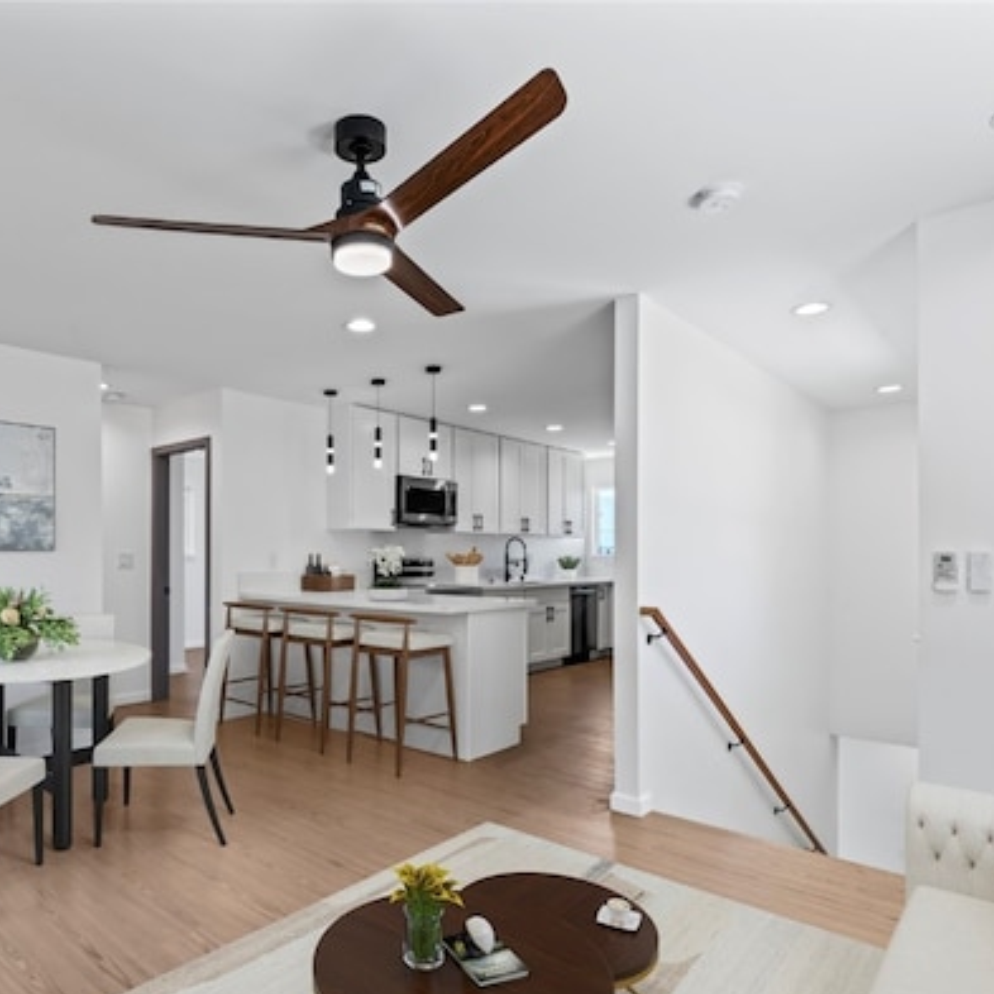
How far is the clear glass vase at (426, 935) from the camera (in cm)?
155.8
